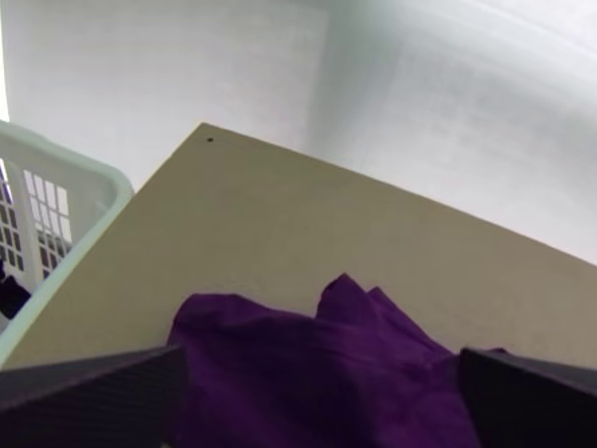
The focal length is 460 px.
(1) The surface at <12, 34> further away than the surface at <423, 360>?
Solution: Yes
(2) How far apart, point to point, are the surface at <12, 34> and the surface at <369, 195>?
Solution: They're about 22.5 inches apart.
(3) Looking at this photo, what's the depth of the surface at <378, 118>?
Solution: Looks like 20.0 inches.
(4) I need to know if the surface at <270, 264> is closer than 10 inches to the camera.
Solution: No
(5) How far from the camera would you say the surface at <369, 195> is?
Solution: Roughly 18.0 inches.
